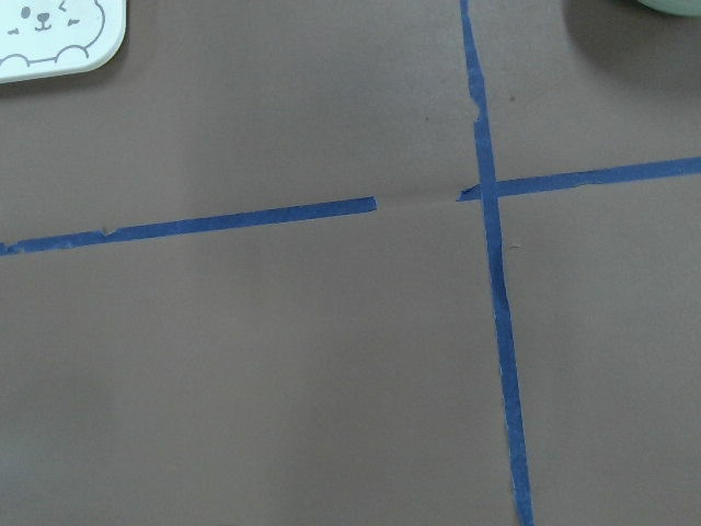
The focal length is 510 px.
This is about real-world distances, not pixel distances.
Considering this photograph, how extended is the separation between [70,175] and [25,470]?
21.1 centimetres

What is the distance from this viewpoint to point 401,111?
336 millimetres

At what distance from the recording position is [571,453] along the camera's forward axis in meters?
0.301

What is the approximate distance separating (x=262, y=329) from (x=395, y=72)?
0.634 ft

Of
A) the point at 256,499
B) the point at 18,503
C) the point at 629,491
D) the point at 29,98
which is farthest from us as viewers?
the point at 29,98

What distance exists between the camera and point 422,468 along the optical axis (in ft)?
1.027

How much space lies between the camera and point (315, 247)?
336mm

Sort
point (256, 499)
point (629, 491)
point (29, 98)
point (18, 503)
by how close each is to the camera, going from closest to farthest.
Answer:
point (629, 491) < point (256, 499) < point (18, 503) < point (29, 98)

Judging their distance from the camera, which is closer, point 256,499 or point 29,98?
point 256,499

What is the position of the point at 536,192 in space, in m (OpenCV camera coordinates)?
(0.116, -0.043, 0.318)

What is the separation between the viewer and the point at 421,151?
331mm

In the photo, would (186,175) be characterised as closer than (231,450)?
No

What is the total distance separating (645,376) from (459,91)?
0.209 metres

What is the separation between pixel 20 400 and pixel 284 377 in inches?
7.65

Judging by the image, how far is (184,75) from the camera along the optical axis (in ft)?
1.189

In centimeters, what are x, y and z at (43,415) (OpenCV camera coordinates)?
(-21.7, 10.8, 35.4)

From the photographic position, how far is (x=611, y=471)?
0.973ft

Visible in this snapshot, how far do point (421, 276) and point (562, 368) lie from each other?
101 millimetres

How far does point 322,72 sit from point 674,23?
22.5 cm

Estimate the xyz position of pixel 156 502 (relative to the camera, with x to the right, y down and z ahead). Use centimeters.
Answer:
(-13.0, 16.1, 33.7)

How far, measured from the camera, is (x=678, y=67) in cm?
31.2

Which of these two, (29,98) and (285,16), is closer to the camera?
(285,16)

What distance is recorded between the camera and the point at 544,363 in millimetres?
308
